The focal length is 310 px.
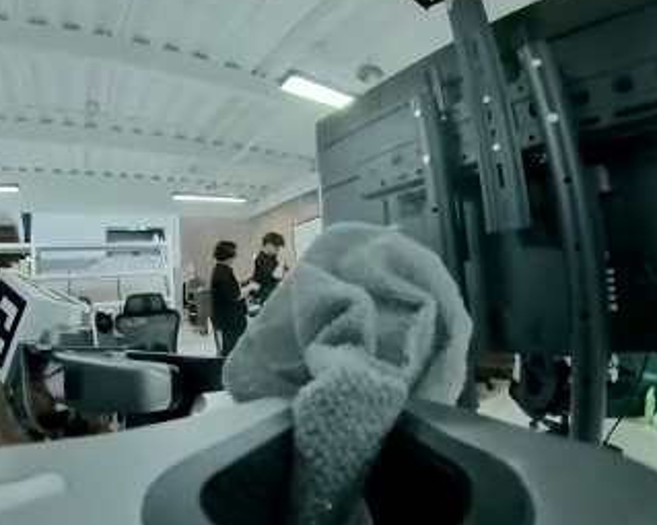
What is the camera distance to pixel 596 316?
321 millimetres

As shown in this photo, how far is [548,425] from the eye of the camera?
4.923 feet

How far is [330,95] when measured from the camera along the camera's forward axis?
2.120 m

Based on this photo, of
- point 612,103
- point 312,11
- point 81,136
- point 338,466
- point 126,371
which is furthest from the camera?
point 81,136

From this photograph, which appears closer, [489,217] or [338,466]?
[338,466]

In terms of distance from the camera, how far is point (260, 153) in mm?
3983

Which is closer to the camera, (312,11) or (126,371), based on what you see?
(126,371)

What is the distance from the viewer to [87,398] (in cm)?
13.7

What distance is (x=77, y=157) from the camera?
329.5cm

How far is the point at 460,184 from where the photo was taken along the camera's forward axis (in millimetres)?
524

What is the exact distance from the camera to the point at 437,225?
1.639ft

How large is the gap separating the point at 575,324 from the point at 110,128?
3950 millimetres

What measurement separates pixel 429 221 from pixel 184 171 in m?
4.619

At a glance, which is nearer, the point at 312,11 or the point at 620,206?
the point at 620,206

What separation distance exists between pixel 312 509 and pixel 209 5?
237.8 centimetres

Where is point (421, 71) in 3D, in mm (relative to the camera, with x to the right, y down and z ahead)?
(226, -473, 663)

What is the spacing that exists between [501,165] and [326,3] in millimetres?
1959

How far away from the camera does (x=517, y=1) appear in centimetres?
148.0

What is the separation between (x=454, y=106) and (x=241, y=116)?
9.818ft

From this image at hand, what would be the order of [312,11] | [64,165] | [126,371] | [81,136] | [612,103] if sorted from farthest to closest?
[64,165], [81,136], [312,11], [612,103], [126,371]

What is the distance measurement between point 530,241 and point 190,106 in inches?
123.76

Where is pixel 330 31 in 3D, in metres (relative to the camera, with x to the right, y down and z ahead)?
(-0.008, -1.669, 1.907)

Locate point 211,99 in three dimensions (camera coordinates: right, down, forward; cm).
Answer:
(-113.5, -151.7, 263.1)
